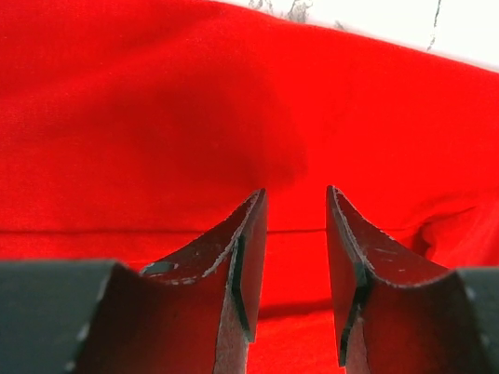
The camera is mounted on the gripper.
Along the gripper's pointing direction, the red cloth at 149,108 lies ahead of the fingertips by 0.013 metres.
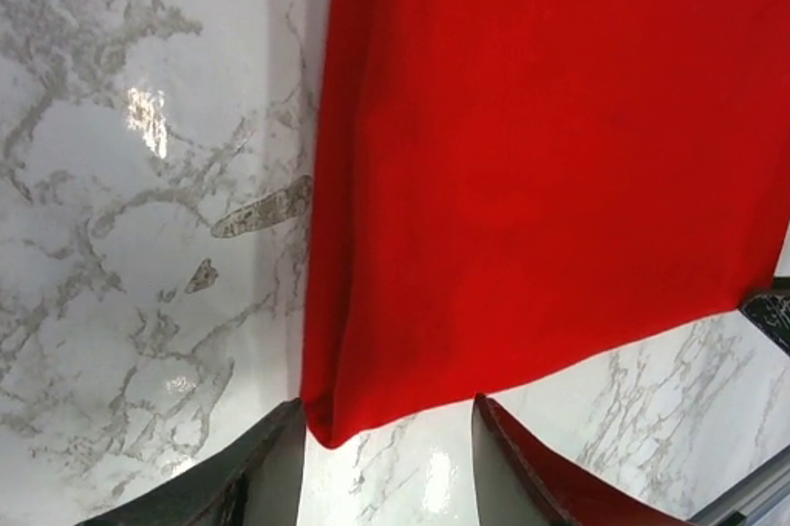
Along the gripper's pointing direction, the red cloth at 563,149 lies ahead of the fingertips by 0.072 metres.
